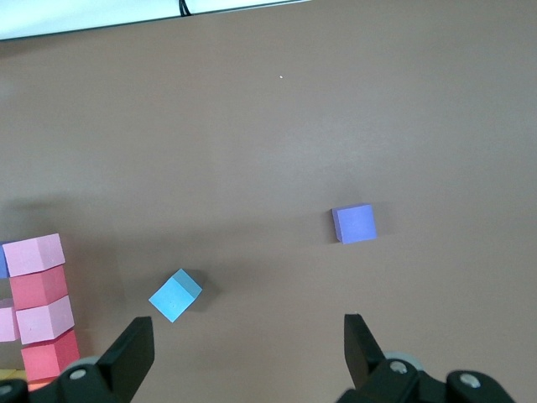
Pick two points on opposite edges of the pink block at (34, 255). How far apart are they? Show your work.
Physical size: about 5.9 cm
Edges: (31, 239), (37, 271)
Size in the image = sqrt((37 - 31)^2 + (271 - 239)^2) = 33 px
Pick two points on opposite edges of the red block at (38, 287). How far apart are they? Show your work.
Physical size: about 5.9 cm
Edges: (35, 273), (43, 305)
Size in the image = sqrt((43 - 35)^2 + (305 - 273)^2) = 33 px
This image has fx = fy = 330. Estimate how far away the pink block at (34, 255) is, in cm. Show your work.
Depth = focal length * physical size / size in the image = 330 * 5.9 / 33 = 59.0 cm
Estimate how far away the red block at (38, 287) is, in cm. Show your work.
Depth = focal length * physical size / size in the image = 330 * 5.9 / 33 = 59.0 cm
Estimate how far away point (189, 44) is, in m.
0.605
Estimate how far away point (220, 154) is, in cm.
61.4
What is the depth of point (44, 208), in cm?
62.8
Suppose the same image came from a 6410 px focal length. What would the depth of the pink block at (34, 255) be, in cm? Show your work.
Depth = focal length * physical size / size in the image = 6410 * 5.9 / 33 = 1146.0 cm
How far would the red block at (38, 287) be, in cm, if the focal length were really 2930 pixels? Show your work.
Depth = focal length * physical size / size in the image = 2930 * 5.9 / 33 = 523.8 cm
